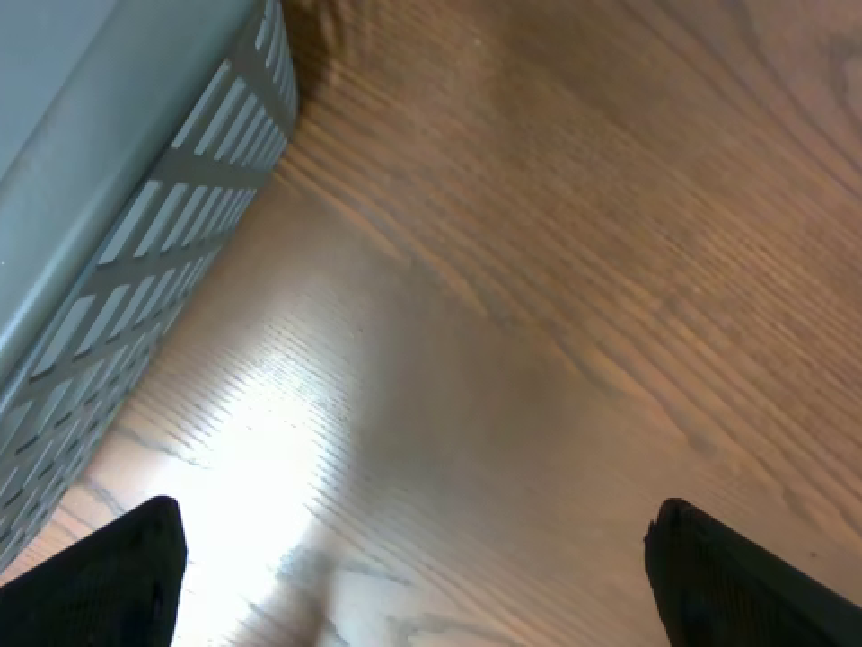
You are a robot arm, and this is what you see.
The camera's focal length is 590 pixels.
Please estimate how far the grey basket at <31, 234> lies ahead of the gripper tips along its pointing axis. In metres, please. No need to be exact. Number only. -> 0.03
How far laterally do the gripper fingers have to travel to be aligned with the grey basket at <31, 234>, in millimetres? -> left: 71
